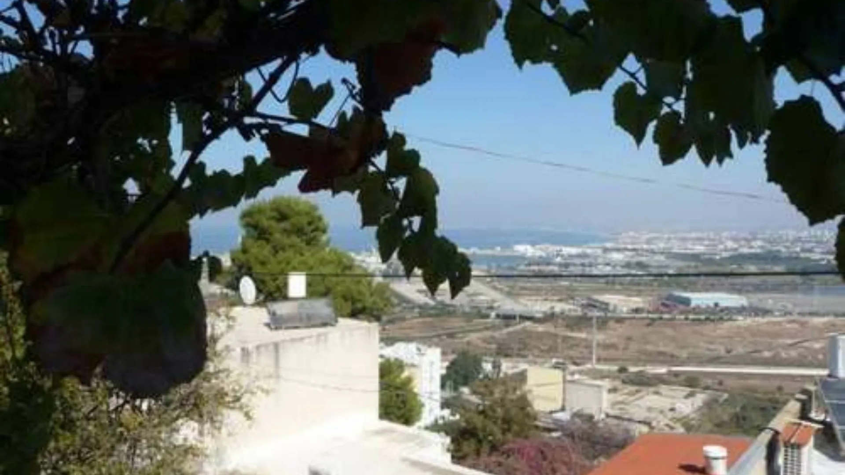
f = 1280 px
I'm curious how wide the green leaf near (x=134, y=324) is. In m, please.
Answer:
0.13 m.
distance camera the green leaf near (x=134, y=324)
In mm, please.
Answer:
938 mm.
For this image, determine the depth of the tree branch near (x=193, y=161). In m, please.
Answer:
0.99 m.
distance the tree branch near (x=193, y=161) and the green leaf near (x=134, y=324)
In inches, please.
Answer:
6 in.
